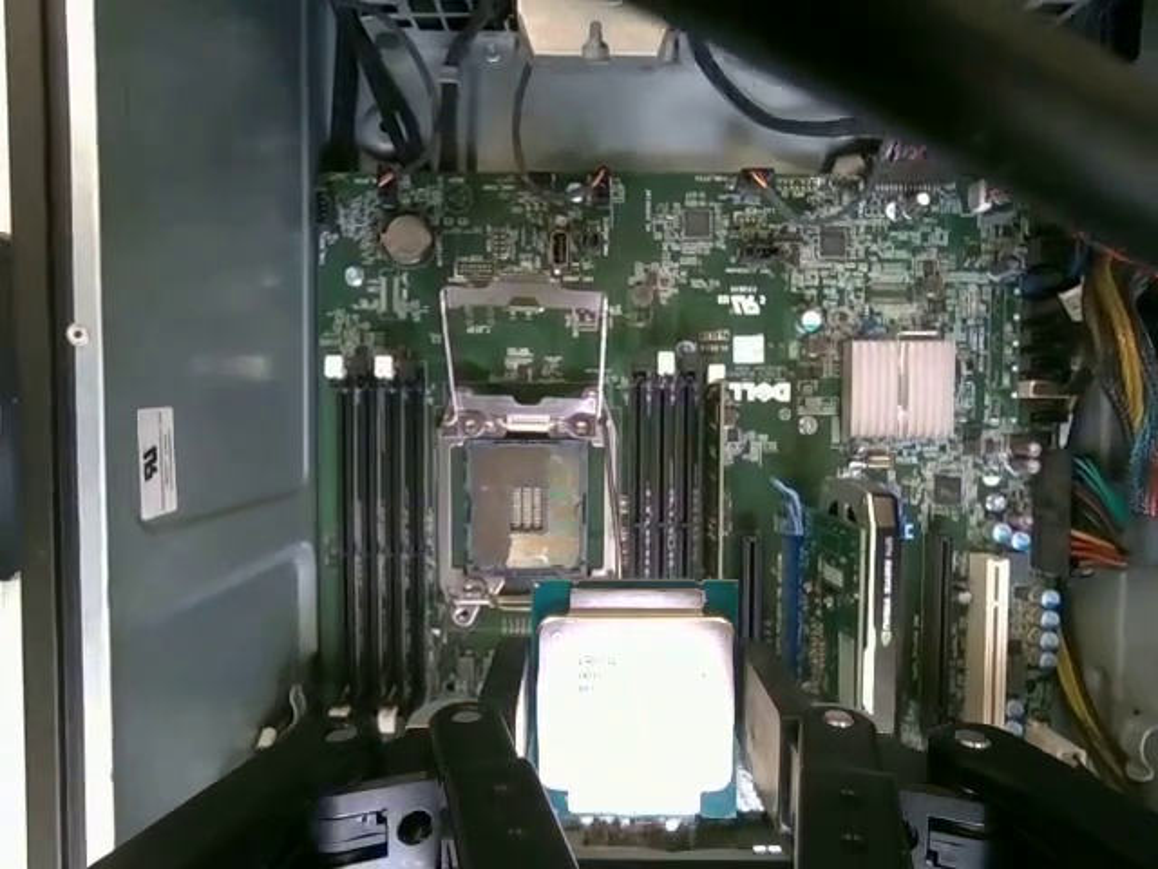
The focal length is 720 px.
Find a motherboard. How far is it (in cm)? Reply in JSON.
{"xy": [795, 270], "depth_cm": 30.4}
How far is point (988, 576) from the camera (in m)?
0.295
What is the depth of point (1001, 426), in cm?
30.7
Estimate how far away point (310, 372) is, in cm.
30.0
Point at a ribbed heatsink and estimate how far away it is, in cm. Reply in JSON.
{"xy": [896, 388], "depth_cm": 29.5}
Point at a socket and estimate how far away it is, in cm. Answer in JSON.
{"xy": [522, 506], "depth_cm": 30.5}
